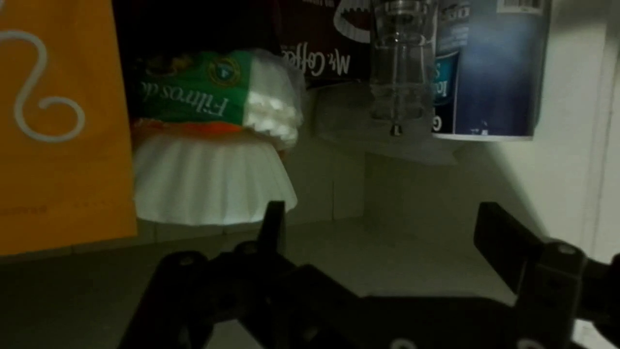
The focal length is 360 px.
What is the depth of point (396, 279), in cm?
33.8
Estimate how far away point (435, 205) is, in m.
0.421
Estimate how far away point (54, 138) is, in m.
0.164
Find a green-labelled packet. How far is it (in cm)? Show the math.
Location: (194, 87)
Endpoints: (140, 84), (248, 88)
Span in the image = √((248 − 140)² + (88 − 84)²) = 108 px
Real span ≈ 5.8 cm
Distance = focal length × real span / span in the image = 360 × 5.8 / 108 = 19.3 cm
